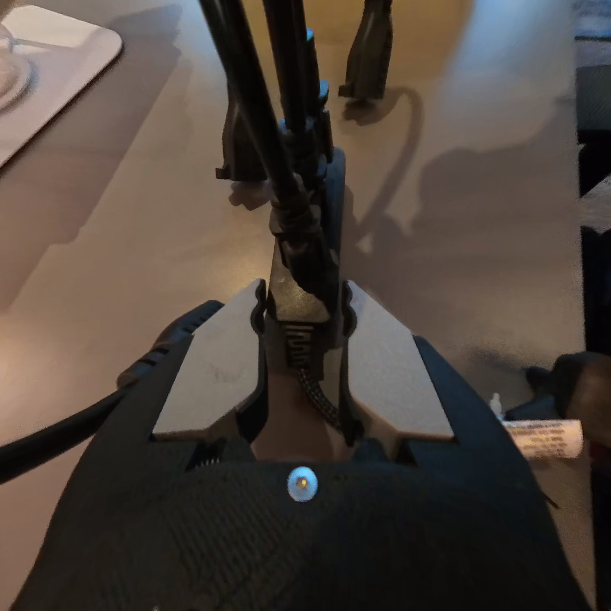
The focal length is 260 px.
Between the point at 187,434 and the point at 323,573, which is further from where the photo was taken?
the point at 187,434

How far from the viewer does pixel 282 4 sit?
0.222ft

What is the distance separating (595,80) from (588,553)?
0.414m

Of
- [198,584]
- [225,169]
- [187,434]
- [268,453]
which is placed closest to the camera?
[198,584]

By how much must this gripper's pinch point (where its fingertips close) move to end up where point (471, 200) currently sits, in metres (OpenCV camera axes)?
(0.115, -0.058, 0.023)

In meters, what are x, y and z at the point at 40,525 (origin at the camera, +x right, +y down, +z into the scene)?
(-0.140, 0.116, 0.136)

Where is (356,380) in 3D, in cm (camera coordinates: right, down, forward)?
(1.5, 2.2, 7.6)

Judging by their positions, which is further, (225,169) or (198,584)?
(225,169)

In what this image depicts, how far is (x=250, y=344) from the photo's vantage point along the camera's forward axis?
8.9 cm

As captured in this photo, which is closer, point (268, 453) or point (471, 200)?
point (268, 453)

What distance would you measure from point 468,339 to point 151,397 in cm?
15.8

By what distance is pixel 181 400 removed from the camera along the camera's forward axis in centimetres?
7.0

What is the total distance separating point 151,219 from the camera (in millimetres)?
190

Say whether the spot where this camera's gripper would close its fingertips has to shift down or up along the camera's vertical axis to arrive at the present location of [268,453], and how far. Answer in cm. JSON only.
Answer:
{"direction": "down", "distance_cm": 9.4}

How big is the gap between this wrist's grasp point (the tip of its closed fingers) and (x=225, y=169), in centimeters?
9.3

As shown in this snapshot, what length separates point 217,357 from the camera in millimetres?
84

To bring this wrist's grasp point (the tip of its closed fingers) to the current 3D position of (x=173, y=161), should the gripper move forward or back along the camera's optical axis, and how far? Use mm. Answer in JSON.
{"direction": "forward", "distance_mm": 53}

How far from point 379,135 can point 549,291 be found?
15.8cm

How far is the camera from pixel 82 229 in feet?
0.627

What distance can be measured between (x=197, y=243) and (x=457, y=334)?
0.587 ft

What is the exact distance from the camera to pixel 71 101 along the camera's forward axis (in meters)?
0.235

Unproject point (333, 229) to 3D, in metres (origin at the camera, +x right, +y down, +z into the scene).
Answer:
(0.015, -0.043, 0.143)

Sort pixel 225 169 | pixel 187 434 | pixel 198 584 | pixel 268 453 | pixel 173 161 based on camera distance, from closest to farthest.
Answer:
pixel 198 584 < pixel 187 434 < pixel 268 453 < pixel 225 169 < pixel 173 161

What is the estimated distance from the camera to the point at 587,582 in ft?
0.373

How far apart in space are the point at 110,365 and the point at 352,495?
170mm

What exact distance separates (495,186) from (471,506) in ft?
0.667

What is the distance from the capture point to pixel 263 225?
0.182m
